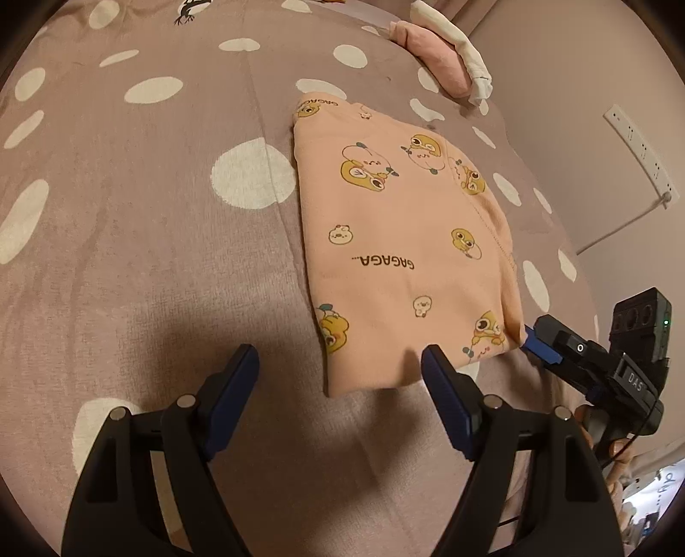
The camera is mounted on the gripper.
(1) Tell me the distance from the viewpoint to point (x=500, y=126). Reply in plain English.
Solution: From the lens, point (x=500, y=126) is about 56.0 centimeters away.
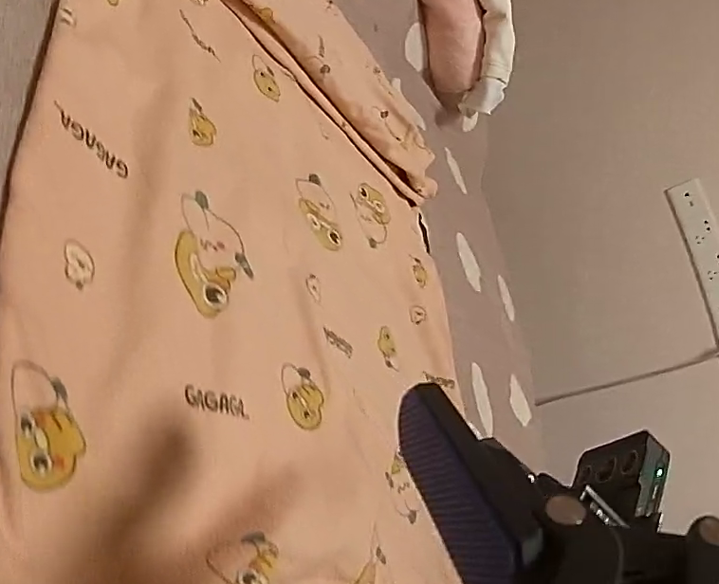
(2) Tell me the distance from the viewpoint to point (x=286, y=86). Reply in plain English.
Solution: From the lens, point (x=286, y=86) is about 30.9 centimeters away.
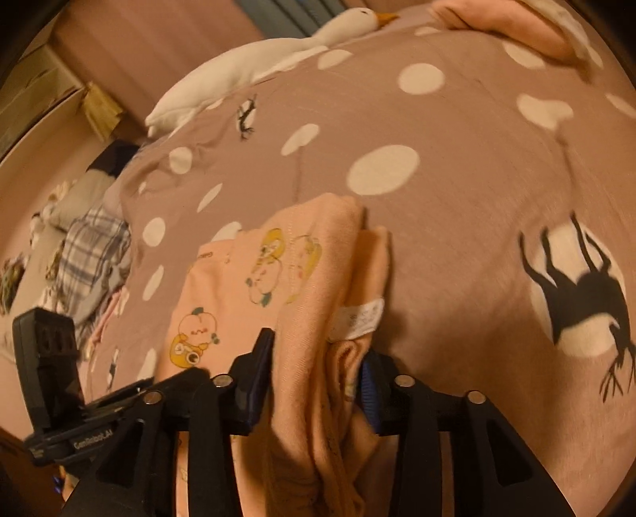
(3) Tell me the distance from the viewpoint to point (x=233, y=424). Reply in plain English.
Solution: From the lens, point (x=233, y=424) is about 6.4 centimeters away.
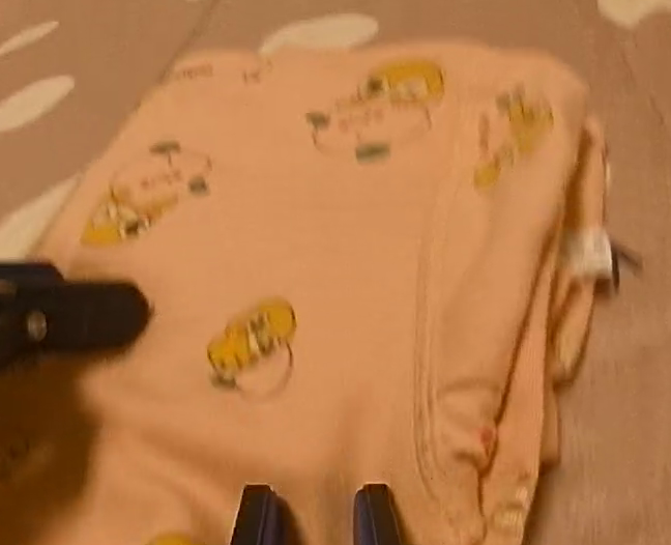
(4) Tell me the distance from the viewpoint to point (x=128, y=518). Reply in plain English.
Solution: From the lens, point (x=128, y=518) is about 11.9 centimeters away.
